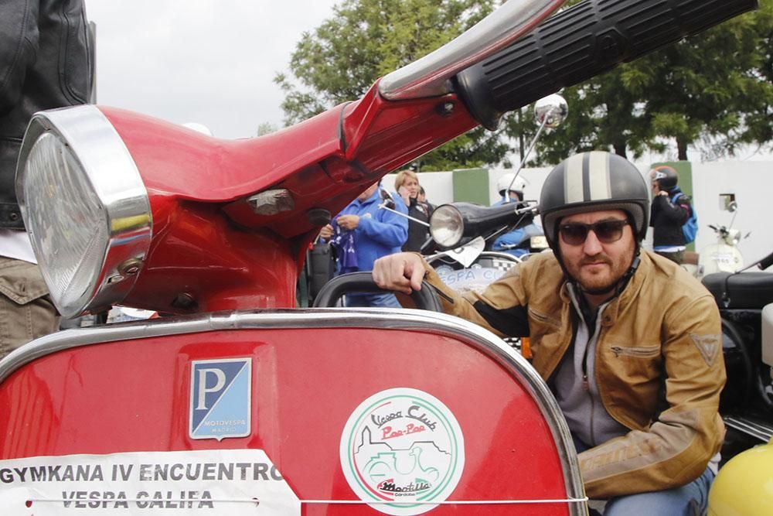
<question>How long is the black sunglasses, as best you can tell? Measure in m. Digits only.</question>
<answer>0.16</answer>
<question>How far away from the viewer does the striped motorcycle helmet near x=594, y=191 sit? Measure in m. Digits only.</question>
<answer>2.65</answer>
